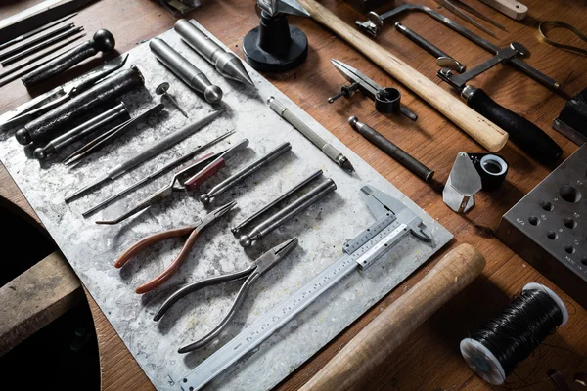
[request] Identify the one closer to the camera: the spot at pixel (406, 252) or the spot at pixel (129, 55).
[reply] the spot at pixel (406, 252)
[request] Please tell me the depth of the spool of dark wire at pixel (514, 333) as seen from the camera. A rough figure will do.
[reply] 0.60 metres
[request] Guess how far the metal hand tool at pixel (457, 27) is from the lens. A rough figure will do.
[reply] 0.85 metres
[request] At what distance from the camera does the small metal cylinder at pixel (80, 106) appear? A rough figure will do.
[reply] 0.77 metres
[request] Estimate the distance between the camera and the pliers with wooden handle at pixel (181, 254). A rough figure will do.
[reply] 0.66 metres
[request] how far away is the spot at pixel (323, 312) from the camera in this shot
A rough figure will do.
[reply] 0.64 metres
